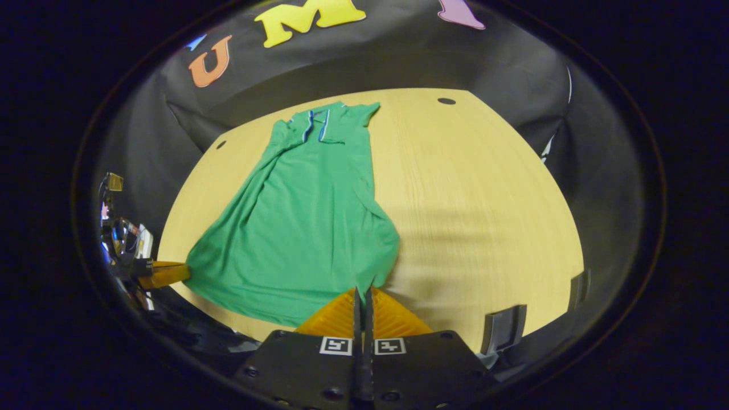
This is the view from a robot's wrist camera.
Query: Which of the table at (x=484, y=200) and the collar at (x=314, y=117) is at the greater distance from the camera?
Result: The collar.
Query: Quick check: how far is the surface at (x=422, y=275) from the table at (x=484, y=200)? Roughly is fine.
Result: 15 cm.
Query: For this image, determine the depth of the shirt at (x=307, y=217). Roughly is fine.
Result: 26 cm.
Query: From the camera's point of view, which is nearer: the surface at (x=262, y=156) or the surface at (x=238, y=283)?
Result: The surface at (x=238, y=283).
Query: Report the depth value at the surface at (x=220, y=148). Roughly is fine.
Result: 51 cm.
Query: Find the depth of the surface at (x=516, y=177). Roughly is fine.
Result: 24 cm.
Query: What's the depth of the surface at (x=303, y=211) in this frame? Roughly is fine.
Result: 27 cm.
